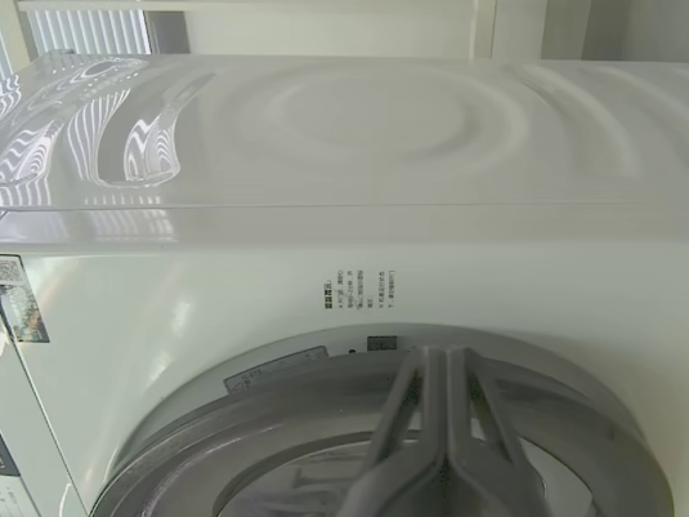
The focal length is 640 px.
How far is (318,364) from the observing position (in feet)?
1.376

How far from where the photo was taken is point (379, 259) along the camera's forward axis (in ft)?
1.348

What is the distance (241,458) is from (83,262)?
173mm

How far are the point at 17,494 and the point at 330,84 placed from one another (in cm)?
50.7

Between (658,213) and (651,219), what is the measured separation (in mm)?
12

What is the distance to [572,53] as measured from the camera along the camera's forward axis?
45.96 inches

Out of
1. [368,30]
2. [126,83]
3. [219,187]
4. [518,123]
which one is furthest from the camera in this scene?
[368,30]

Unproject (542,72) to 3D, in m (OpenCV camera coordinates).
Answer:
(0.251, -0.237, 0.806)

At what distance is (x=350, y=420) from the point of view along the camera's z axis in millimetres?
432

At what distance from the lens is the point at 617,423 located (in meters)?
0.423

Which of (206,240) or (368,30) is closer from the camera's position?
(206,240)

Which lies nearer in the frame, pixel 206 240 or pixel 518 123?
pixel 206 240

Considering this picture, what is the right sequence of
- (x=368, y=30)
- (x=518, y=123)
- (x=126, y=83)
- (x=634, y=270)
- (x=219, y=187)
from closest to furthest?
(x=634, y=270) < (x=219, y=187) < (x=518, y=123) < (x=126, y=83) < (x=368, y=30)

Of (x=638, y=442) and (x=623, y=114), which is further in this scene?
(x=623, y=114)

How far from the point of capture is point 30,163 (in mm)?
526

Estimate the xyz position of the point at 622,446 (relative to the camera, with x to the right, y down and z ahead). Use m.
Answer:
(0.200, 0.136, 0.428)

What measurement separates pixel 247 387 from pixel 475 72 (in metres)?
0.526

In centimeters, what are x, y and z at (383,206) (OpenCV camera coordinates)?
(2.6, -3.6, 44.7)

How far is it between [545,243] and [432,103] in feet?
1.014

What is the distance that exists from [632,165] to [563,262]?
6.18 inches

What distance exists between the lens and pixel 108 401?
0.470 meters

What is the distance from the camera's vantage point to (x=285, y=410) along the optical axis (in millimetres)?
417

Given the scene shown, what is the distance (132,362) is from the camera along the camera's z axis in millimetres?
453
